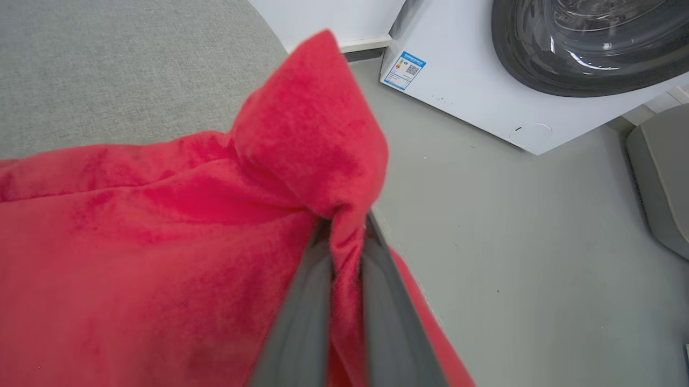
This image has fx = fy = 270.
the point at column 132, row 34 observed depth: 19.0 cm
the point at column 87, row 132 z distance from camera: 15.1 cm
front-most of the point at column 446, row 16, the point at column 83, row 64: the point at column 83, row 64
